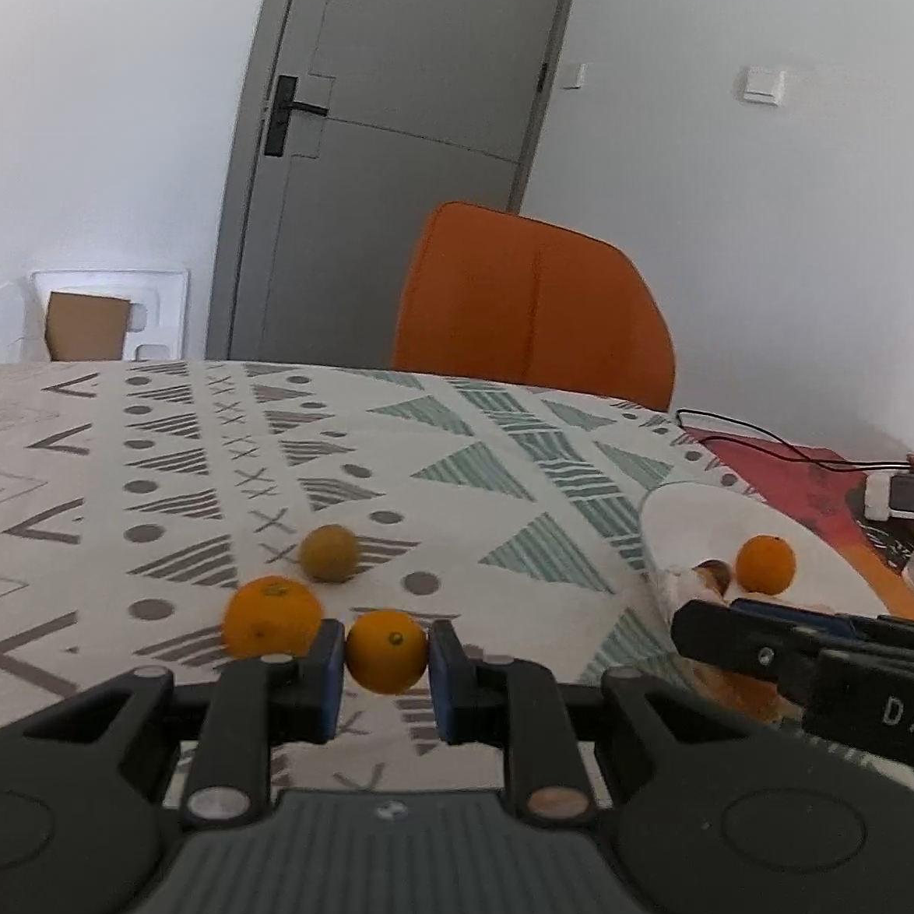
**What width must the gripper clear to close on the yellowish-brown fruit at column 328, row 551, in inches? No need to be exact. Answer in a sentence.**
For the yellowish-brown fruit at column 328, row 551, the width is 1 inch.

**From where this photo was taken, how far away is the white plate at column 691, row 522, in inches? No need to be exact. Answer in a sentence.**
The distance from the camera to the white plate at column 691, row 522 is 13 inches.

**What's the distance to the yellowish-brown fruit at column 328, row 551 from the camera position, in inches? No need to be exact. Answer in a sentence.**
The yellowish-brown fruit at column 328, row 551 appears at a camera distance of 10 inches.

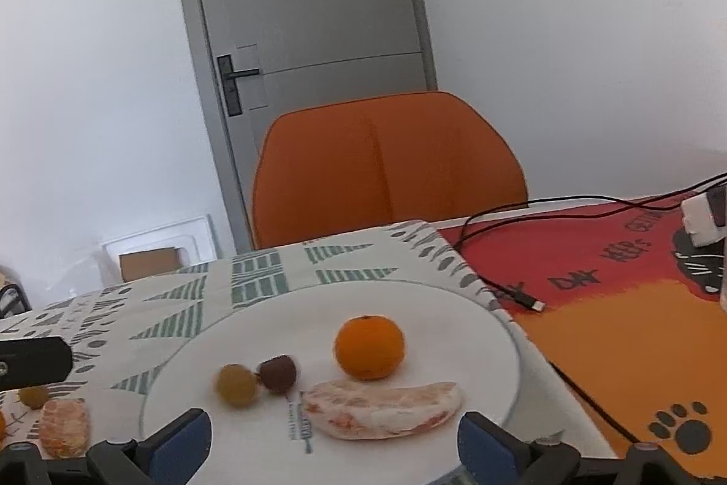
**What width must the gripper clear to close on the brown fruit at column 235, row 384, in inches? No need to be exact. Answer in a sentence.**
For the brown fruit at column 235, row 384, the width is 1 inch.

**From where this photo was taken, how far away is the small orange at column 368, row 348, in inches? No need to be exact. Answer in a sentence.**
The distance from the camera to the small orange at column 368, row 348 is 11 inches.

**What's the distance to the brown fruit at column 235, row 384 from the camera position, in inches? No need to be exact. Answer in a sentence.**
The brown fruit at column 235, row 384 appears at a camera distance of 10 inches.

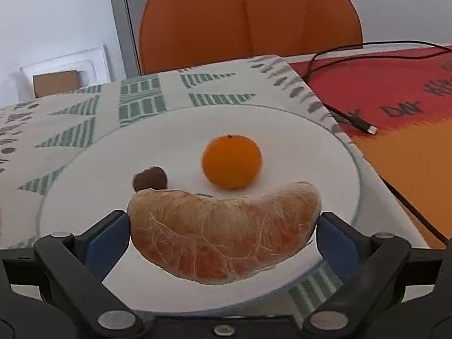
**From where this photo was taken, how far away is the glossy white plate, in inches? No need to be exact. Answer in a sentence.**
The distance from the camera to the glossy white plate is 10 inches.

**What's the distance to the brown fruit at column 153, row 177 from the camera position, in inches? No need to be exact. Answer in a sentence.**
The brown fruit at column 153, row 177 appears at a camera distance of 10 inches.

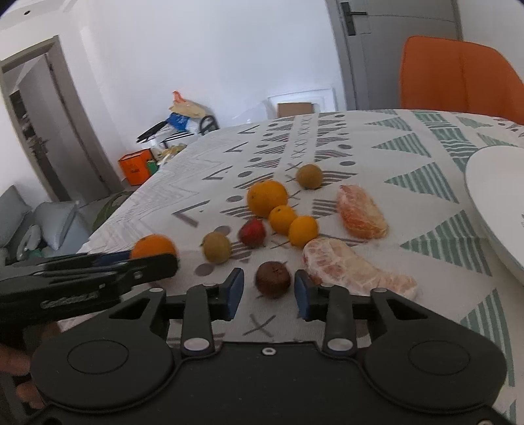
**From where this photo was taken, how far away is the red fruit, in inches? No need to be exact. Answer in a sentence.**
The distance from the camera to the red fruit is 8 inches.

